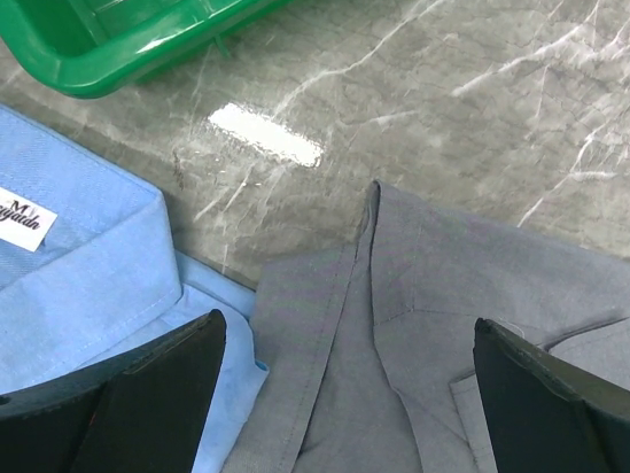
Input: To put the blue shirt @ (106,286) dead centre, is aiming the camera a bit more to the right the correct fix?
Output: no
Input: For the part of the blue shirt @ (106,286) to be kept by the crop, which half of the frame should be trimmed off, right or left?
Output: right
